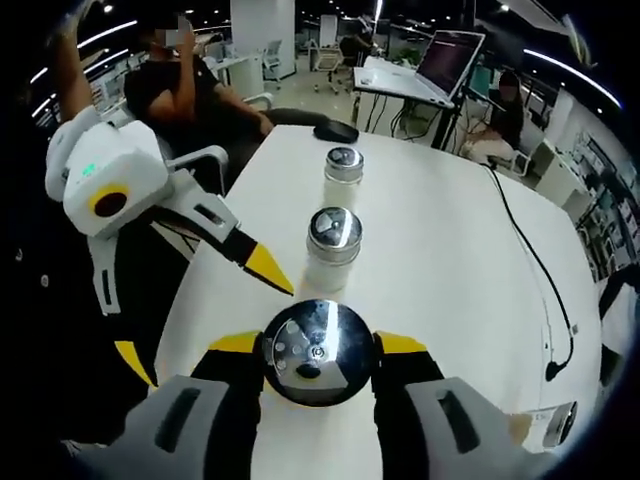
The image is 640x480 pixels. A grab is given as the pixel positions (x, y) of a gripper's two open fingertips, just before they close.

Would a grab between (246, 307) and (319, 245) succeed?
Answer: No

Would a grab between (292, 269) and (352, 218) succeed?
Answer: Yes

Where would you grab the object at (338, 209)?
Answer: [[296, 241], [369, 254]]

